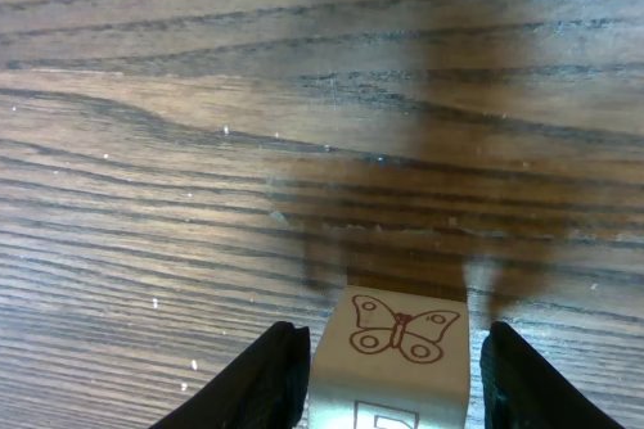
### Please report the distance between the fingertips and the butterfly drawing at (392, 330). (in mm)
9 mm

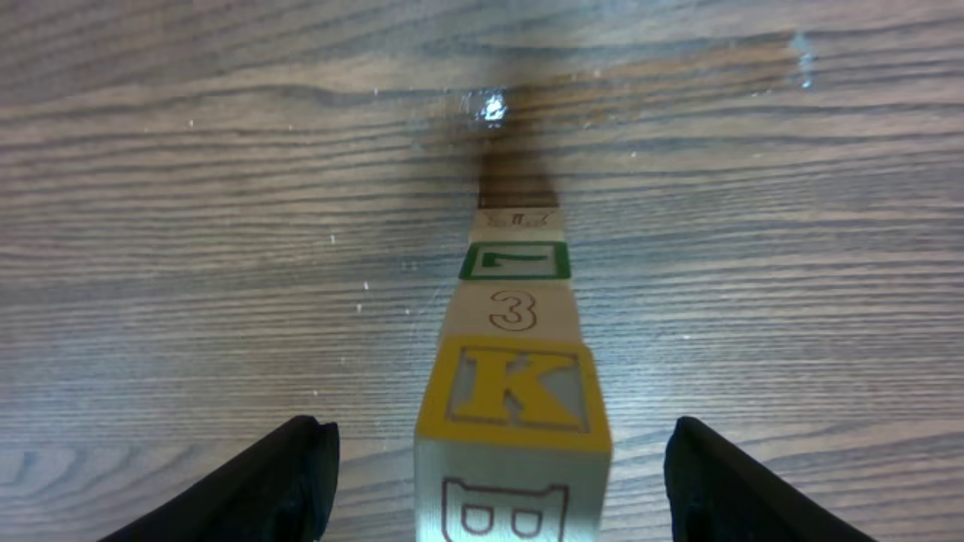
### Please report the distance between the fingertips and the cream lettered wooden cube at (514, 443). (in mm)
22 mm

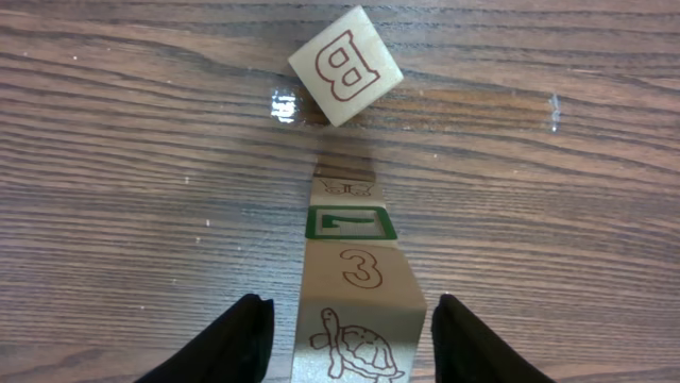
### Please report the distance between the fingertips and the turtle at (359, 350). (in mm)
14 mm

